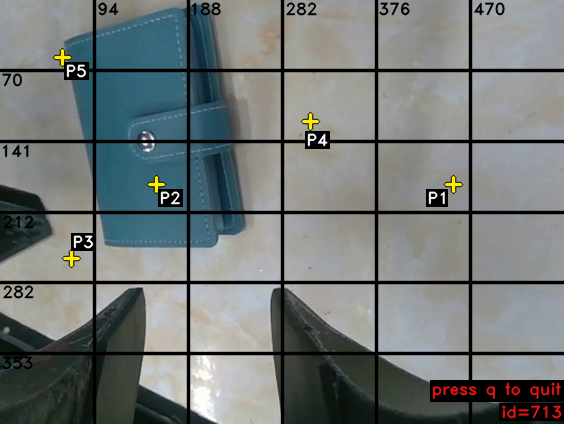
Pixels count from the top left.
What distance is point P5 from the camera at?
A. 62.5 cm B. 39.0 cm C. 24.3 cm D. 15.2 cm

C

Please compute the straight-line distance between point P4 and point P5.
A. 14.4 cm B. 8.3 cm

A

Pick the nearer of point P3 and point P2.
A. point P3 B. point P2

B

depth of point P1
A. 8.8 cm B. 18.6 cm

B

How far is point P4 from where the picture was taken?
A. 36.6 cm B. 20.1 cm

B

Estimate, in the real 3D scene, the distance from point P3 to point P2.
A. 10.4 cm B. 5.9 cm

A

